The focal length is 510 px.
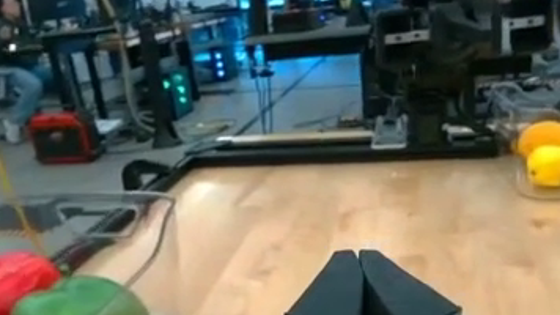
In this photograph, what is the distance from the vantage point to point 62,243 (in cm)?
45.3

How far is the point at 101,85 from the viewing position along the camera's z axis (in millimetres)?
4911

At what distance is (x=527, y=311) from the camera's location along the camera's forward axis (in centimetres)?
36.8

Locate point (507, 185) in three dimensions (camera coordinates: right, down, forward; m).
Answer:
(0.278, 0.033, 0.605)

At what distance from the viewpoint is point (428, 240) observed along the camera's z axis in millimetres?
497

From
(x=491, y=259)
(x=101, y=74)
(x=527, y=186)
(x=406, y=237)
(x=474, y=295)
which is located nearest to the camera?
(x=474, y=295)

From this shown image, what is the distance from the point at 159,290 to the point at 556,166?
18.04 inches

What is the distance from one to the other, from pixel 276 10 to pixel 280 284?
1150mm

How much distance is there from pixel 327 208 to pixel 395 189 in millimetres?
96

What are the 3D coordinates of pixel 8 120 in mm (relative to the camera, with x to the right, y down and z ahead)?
(-2479, -330, 4853)

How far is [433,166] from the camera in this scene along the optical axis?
70.8 cm

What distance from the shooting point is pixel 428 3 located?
1.913 ft

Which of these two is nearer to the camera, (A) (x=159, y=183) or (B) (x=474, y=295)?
(B) (x=474, y=295)

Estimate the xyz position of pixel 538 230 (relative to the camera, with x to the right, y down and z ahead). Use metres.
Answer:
(0.257, 0.072, 0.485)

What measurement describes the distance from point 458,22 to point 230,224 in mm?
333

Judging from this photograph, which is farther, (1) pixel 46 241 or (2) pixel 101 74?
(2) pixel 101 74

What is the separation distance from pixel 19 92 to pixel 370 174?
4.77 meters

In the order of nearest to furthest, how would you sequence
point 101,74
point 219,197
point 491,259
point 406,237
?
point 491,259 < point 406,237 < point 219,197 < point 101,74

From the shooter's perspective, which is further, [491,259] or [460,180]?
[460,180]

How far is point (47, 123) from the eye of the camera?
167.47 inches

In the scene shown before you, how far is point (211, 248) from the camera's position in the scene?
548mm

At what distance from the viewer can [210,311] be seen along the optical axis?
0.43 meters

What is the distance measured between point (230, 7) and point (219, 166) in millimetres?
4590
